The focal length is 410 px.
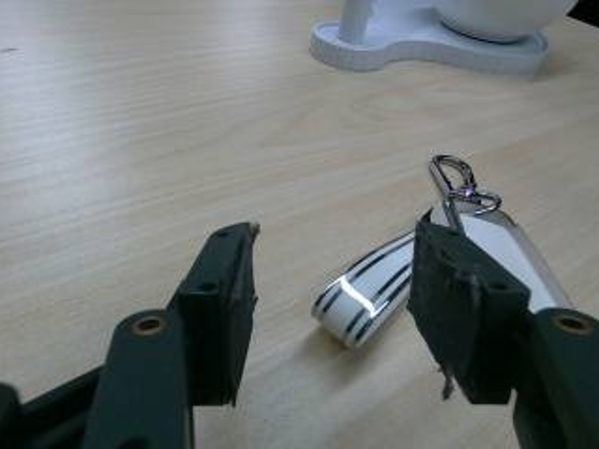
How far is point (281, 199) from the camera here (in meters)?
0.18

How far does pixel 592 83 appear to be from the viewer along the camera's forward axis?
356mm

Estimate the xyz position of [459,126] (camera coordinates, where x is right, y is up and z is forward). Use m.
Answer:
(0.103, 0.063, 0.260)

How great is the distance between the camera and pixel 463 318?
7.5 cm

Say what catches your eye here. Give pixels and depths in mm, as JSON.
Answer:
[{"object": "key fob", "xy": [392, 285], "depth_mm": 133}]

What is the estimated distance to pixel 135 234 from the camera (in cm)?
15.8

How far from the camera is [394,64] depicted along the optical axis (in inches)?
12.68

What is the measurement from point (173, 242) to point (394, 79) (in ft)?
0.72

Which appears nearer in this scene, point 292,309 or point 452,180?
point 292,309

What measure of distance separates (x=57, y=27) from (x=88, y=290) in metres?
0.24

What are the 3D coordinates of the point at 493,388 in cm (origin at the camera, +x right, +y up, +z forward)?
(3.5, -3.0, 7.3)

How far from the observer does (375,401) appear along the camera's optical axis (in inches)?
4.87

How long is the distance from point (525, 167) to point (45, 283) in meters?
0.24

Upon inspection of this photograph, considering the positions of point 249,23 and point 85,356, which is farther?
point 249,23

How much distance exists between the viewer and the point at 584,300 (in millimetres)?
166

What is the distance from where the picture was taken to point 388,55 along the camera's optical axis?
1.032ft

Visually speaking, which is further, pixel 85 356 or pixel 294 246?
pixel 294 246

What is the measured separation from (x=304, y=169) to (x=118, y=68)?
14.3 centimetres
